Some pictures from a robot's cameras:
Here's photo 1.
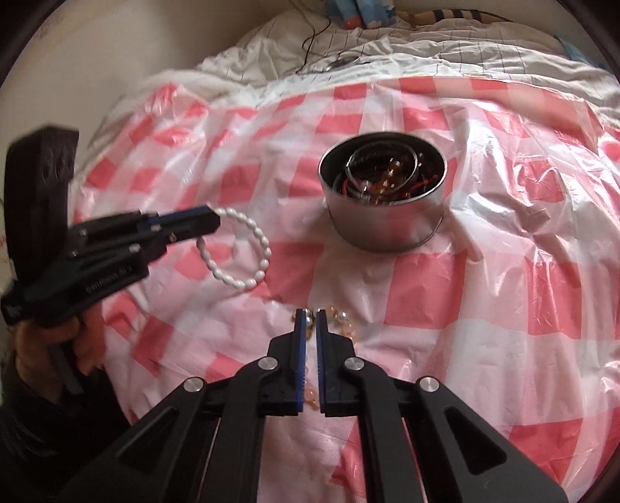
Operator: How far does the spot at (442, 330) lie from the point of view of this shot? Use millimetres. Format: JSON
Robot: {"estimate_mm": 117}
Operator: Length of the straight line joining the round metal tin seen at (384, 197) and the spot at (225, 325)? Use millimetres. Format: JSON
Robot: {"estimate_mm": 154}
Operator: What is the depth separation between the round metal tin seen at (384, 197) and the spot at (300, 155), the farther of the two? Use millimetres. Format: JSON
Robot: {"estimate_mm": 94}
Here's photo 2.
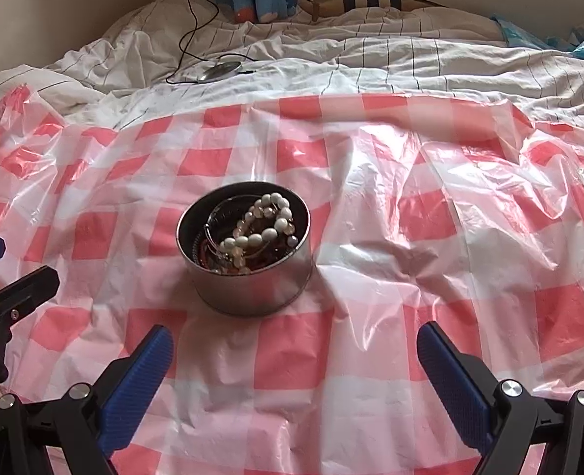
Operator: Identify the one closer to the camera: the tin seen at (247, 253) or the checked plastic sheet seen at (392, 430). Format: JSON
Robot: {"estimate": "checked plastic sheet"}
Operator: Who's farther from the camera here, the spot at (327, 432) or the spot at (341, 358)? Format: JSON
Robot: {"estimate": "spot at (341, 358)"}
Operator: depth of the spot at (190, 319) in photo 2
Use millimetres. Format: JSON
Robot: {"estimate_mm": 206}
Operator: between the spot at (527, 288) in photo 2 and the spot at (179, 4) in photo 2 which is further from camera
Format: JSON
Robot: {"estimate": "spot at (179, 4) in photo 2"}
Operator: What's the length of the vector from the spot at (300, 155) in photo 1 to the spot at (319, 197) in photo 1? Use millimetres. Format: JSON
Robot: {"estimate_mm": 71}
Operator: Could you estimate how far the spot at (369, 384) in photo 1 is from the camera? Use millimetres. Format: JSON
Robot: {"estimate_mm": 66}
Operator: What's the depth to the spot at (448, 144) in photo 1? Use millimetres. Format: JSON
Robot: {"estimate_mm": 196}
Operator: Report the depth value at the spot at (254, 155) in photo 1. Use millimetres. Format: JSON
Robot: {"estimate_mm": 283}
